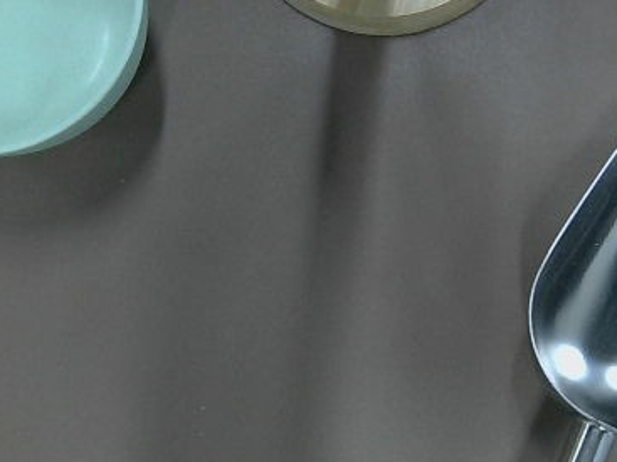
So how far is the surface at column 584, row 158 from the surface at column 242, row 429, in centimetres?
20.9
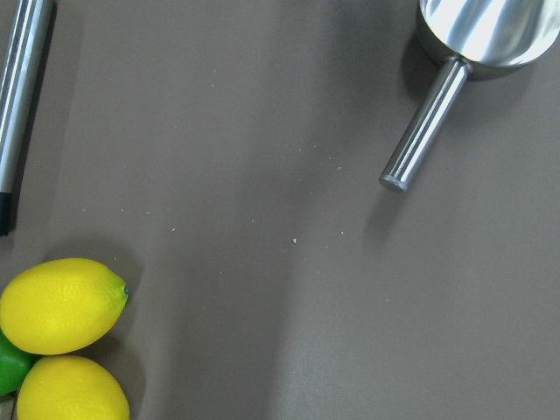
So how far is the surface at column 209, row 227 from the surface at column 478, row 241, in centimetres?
20.6
